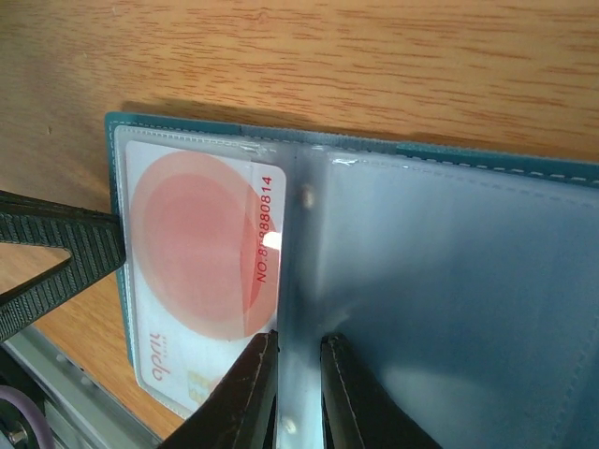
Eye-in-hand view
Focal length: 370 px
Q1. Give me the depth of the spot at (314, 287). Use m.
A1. 0.089 metres.

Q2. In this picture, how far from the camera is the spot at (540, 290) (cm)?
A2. 6.5 centimetres.

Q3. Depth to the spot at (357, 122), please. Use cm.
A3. 8.2 centimetres.

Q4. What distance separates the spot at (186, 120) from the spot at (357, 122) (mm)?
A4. 55 millimetres.

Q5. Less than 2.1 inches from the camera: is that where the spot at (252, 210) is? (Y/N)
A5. N.

